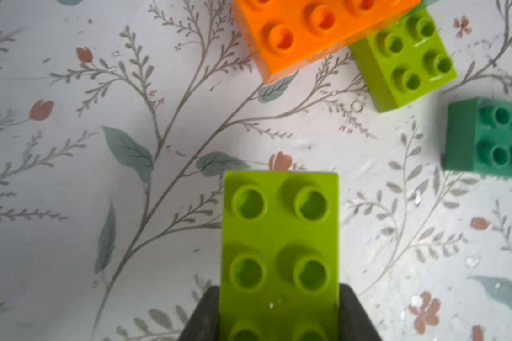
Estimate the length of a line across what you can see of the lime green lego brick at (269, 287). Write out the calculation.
Actual span ≈ 2.9 cm
Edge pixels: (221, 287), (338, 287)
Span in the image = 338 - 221 = 117 px
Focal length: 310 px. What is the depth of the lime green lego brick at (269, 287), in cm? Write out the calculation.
Distance = focal length · actual span / span in the image = 310 · 2.9 / 117 = 7.7 cm
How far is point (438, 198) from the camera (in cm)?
14.4
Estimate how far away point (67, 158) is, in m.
0.127
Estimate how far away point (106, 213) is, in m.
0.127
